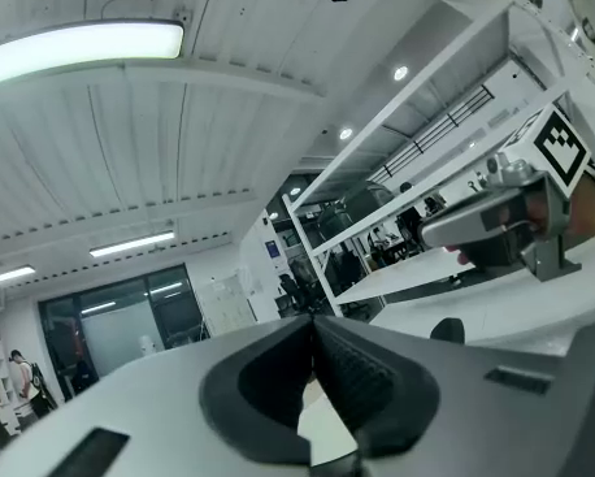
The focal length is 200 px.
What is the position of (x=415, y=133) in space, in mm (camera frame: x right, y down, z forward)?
(919, -812, 1256)

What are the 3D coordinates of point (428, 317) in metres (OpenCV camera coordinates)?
(0.908, 0.575, 1.185)

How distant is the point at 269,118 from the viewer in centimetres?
191.6

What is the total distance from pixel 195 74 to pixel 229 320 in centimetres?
397.8

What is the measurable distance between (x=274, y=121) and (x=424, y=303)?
2.357 m

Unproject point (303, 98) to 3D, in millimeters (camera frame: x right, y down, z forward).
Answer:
(47, -1300, 1556)

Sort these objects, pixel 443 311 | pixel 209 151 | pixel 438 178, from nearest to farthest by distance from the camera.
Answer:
pixel 438 178 < pixel 443 311 < pixel 209 151

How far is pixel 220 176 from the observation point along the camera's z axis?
8.278 feet

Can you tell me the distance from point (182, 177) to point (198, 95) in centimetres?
114.0

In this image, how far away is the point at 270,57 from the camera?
1.225 meters

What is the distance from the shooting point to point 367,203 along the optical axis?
4.232 feet

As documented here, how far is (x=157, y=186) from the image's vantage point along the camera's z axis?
6.837 feet

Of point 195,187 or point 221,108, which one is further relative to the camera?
point 195,187

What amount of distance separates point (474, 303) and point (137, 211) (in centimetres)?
358.1

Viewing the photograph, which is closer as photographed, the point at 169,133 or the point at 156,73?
the point at 156,73

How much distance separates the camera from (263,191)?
10.217 feet

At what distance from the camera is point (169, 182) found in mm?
2130

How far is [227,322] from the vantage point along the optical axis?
3736 millimetres

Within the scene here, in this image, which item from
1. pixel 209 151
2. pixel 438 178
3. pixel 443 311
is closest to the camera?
pixel 438 178

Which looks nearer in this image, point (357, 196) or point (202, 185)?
point (357, 196)

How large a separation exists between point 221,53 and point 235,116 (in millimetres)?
672

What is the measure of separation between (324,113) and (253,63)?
2.914ft

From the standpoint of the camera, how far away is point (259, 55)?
116.4cm
